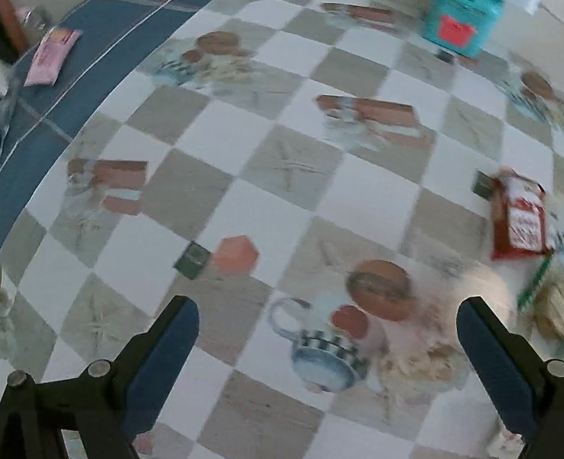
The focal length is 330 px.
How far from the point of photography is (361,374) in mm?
198

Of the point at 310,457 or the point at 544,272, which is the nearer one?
the point at 310,457

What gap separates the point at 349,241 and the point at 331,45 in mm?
219

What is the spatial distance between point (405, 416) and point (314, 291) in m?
0.11

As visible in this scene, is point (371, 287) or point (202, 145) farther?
point (202, 145)

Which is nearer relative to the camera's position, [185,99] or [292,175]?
[292,175]

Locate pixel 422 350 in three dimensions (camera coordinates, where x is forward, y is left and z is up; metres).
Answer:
(0.201, -0.094, -0.085)

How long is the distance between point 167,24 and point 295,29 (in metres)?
0.16

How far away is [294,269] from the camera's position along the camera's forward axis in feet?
0.74

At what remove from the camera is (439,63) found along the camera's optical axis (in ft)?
0.99

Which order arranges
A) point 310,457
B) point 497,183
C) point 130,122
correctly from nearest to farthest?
point 310,457 < point 497,183 < point 130,122

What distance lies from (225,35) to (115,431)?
1.224 feet

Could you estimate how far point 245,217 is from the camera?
241 mm

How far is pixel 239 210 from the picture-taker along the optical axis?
0.24m

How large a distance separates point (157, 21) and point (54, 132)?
192 millimetres

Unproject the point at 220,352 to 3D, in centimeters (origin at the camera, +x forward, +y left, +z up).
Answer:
(20.7, 4.2, -8.1)

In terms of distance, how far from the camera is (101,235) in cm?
23.9

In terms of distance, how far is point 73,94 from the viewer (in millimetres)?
300

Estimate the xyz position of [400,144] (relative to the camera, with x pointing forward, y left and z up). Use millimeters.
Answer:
(261, -100, 72)

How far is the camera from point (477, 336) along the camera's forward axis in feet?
0.28

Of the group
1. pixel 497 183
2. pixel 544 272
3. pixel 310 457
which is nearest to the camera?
pixel 310 457

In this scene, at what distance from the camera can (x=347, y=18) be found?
332 mm

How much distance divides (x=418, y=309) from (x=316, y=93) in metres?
0.20
